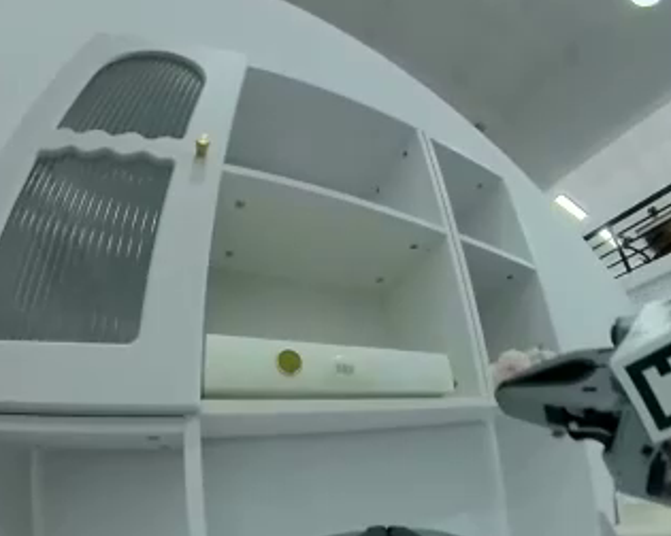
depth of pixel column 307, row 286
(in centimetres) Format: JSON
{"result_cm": 67.7}
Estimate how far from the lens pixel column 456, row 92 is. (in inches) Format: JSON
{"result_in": 174.6}
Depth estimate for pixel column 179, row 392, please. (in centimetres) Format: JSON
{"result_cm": 26.6}
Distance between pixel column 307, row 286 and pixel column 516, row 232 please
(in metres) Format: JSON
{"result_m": 0.529}
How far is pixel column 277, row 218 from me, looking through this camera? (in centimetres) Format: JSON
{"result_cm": 52.6}
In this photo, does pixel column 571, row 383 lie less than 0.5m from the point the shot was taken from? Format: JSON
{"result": true}
